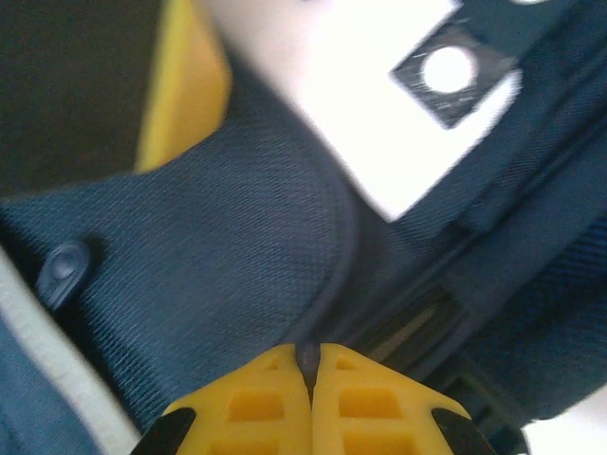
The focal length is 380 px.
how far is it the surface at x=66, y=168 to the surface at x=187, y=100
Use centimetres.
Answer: 2.7
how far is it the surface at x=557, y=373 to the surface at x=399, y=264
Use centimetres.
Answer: 5.4
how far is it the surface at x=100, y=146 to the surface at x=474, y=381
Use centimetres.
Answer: 11.5
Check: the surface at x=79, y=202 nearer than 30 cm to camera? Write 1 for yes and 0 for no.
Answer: 1
